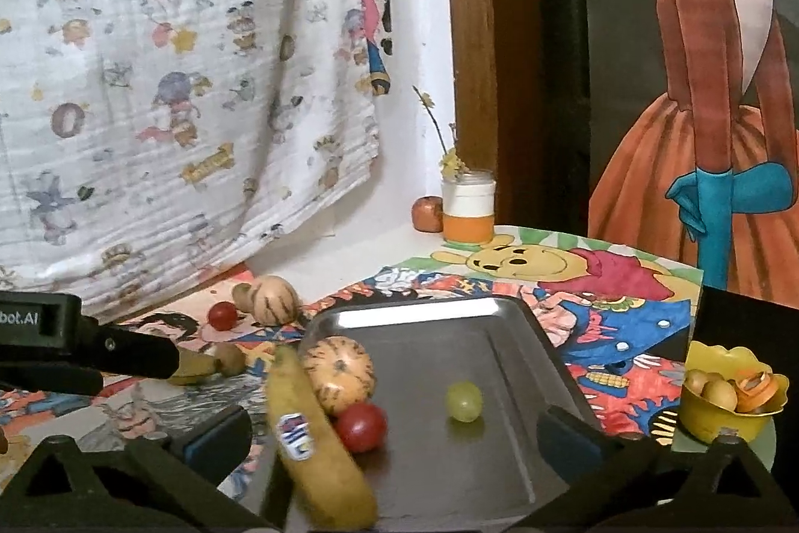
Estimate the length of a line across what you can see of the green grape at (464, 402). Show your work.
True size ≈ 2.7 cm
Edge pixels: (464, 382), (464, 422)
Apparent size = 422 - 382 = 40 px
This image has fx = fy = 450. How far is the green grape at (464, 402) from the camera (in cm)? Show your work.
Distance = focal length × true size / apparent size = 450 × 2.7 / 40 = 30.4 cm
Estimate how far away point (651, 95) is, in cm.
65.7
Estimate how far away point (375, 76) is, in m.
0.640
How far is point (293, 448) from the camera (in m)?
0.231
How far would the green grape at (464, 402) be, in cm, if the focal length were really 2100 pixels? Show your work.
Distance = focal length × true size / apparent size = 2100 × 2.7 / 40 = 141.8 cm
